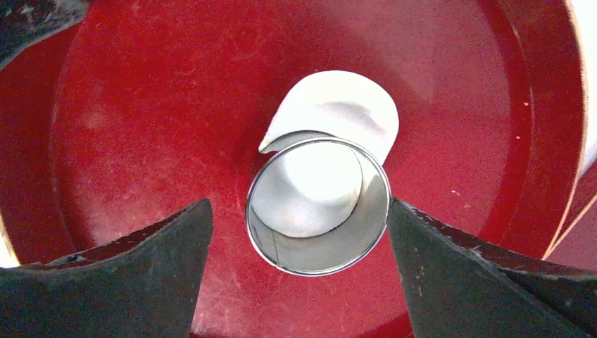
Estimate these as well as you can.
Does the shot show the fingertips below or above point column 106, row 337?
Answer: above
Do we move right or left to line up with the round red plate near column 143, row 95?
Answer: left
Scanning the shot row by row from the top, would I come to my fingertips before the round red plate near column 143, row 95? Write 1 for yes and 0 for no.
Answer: 0
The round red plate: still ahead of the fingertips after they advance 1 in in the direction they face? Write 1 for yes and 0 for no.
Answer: 1
